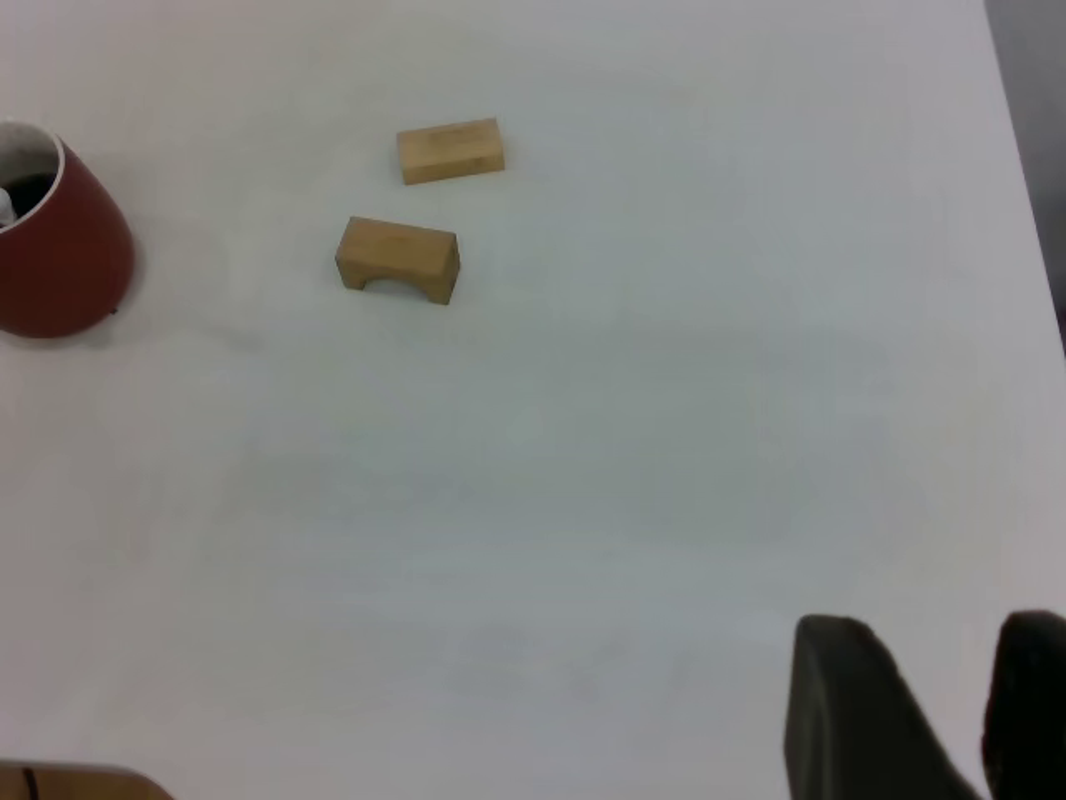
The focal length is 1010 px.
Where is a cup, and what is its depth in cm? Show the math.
Location: (69, 245)
Edge pixels: (67, 147), (67, 334)
Apparent size = 334 - 147 = 187 px
Real size: about 9.8 cm
Distance from the camera = focal length * real size / apparent size = 1010 * 9.8 / 187 = 52.9 cm
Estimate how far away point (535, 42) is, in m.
0.653
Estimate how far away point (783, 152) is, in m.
0.607
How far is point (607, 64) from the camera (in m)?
0.643
